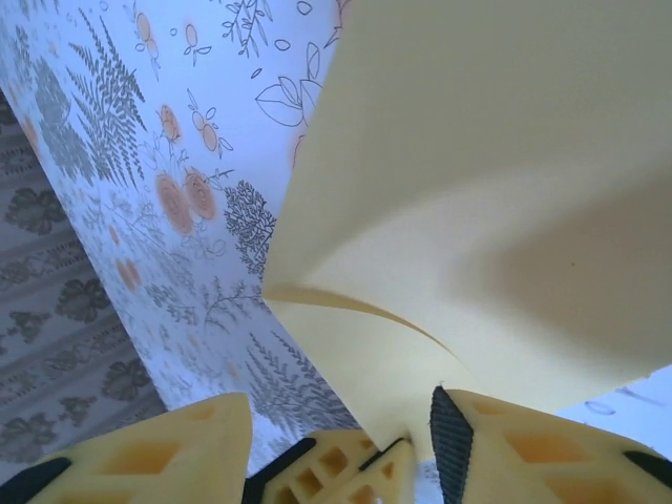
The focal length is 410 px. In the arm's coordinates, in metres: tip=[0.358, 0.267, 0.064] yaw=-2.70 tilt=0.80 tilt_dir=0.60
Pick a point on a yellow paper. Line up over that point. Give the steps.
Yellow paper: pixel (479, 196)
Where the gripper would land: (454, 312)
Offset right in the image ~ 0.001 m
Offset up in the image ~ 0.038 m
Image right, in the arm's axes = (cos(yaw), sin(yaw)) = (cos(-2.70), sin(-2.70)) = (-0.904, -0.427)
Image up, in the arm's axes = (-sin(yaw), cos(yaw)) = (0.427, -0.904)
Move = offset right * image right + offset up * image up = 0.001 * (-0.904, -0.427) + 0.038 * (0.427, -0.904) = (0.015, -0.035) m
New position = tip + move = (0.358, 0.267) + (0.015, -0.035) = (0.373, 0.232) m
Length of the move = sqrt(0.015**2 + (-0.035)**2) = 0.038 m
Already lined up (within 0.02 m)? 0.038 >= 0.02, so no
